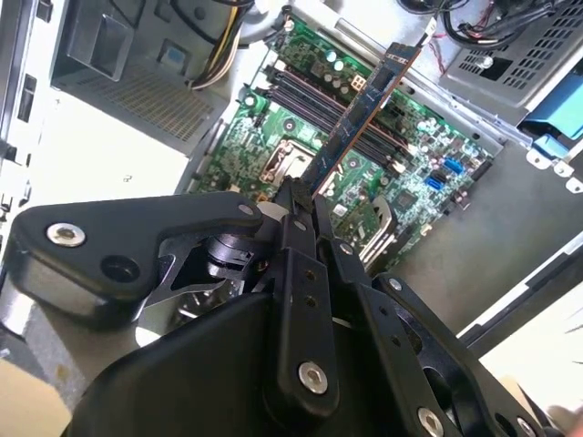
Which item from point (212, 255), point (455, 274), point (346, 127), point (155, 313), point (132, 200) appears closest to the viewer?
point (132, 200)

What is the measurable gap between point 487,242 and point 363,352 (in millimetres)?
291

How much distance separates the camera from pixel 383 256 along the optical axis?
41.7cm

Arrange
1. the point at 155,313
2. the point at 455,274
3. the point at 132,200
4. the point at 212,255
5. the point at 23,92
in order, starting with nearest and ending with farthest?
the point at 132,200, the point at 212,255, the point at 23,92, the point at 155,313, the point at 455,274

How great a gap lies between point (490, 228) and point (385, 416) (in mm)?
312

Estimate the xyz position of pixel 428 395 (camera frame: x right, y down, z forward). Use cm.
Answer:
(2.7, 3.5, 7.0)

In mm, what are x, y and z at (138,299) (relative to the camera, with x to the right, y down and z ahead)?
(-28, 15, 65)

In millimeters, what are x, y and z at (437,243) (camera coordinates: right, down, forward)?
(158, 28, 385)

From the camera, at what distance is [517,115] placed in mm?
216

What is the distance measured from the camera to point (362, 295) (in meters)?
0.093

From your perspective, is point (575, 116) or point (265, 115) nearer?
point (575, 116)

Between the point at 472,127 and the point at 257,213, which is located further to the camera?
the point at 472,127

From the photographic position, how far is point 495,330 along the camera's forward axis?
0.870 feet

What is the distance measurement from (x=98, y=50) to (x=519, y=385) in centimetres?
113.5

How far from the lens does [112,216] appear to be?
78 mm

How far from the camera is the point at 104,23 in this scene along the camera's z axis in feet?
0.594

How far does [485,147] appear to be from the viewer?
36.2cm

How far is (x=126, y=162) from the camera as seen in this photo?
217 millimetres

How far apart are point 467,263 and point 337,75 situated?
0.211m

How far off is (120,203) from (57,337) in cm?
3.3

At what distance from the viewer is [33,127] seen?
0.650 feet

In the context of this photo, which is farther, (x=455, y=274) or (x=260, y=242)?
(x=455, y=274)

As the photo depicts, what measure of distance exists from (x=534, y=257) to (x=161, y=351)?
0.285 metres
